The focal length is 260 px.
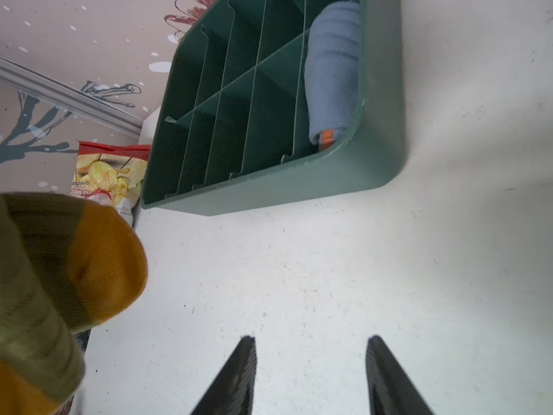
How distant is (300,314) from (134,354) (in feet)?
1.157

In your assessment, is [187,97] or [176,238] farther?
[176,238]

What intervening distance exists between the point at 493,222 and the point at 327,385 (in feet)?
0.516

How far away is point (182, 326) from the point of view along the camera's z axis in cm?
36.5

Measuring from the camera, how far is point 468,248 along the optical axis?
145mm

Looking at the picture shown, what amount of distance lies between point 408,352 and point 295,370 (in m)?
0.099

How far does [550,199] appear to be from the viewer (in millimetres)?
121

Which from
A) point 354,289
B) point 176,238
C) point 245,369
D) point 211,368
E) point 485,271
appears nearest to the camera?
point 245,369

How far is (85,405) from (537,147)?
2.470 ft

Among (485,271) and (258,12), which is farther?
(258,12)

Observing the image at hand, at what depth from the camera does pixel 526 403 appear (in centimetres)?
11.5

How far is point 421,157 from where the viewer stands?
17.7cm

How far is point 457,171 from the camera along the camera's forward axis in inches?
6.20

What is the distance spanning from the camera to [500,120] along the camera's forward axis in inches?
5.71

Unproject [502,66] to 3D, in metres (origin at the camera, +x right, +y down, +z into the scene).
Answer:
(0.149, -0.087, 0.150)

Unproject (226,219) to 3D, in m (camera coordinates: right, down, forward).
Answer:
(-0.061, 0.013, 0.348)

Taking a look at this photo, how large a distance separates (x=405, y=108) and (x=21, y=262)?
0.242 m

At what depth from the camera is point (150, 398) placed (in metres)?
0.383

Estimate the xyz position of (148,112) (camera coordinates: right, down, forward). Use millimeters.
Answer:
(-340, -244, 755)

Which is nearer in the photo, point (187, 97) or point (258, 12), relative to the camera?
point (258, 12)

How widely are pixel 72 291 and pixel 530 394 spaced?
0.797ft

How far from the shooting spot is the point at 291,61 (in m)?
0.224

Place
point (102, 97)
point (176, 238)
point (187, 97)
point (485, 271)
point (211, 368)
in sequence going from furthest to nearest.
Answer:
point (102, 97) > point (176, 238) > point (187, 97) > point (211, 368) > point (485, 271)
